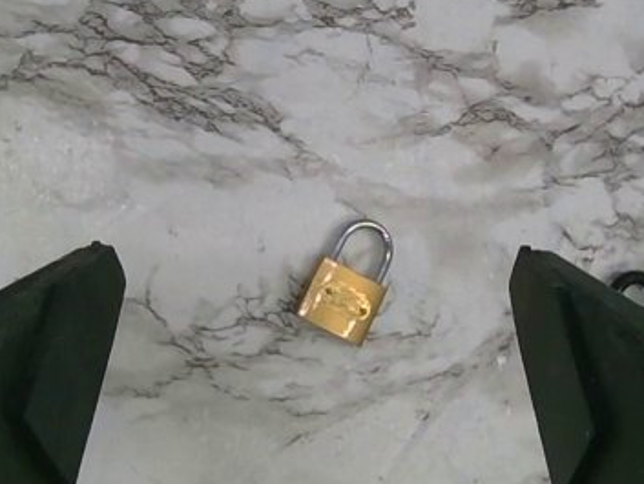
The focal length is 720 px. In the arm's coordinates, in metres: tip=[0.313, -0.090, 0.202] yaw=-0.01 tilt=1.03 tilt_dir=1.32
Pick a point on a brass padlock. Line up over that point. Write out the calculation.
Brass padlock: at (343, 298)
Spot straight below the gripper: (182, 259)
Error right in the image ~ 0.073 m
Error up in the image ~ -0.019 m
Image right, in the arm's axes = (cos(yaw), sin(yaw)) = (cos(-0.01), sin(-0.01)) = (1.000, -0.010)
Image up, in the arm's axes = (-sin(yaw), cos(yaw)) = (0.010, 1.000)
Move = error right * image right + error up * image up = 0.073 * (1.000, -0.010) + (-0.019) * (0.010, 1.000) = (0.073, -0.020) m
Target = tip + move = (0.313, -0.090) + (0.073, -0.020) = (0.386, -0.110) m
Distance to move = sqrt(0.073**2 + (-0.020)**2) = 0.076 m
Already lined up (within 0.02 m)? 0.076 >= 0.02, so no
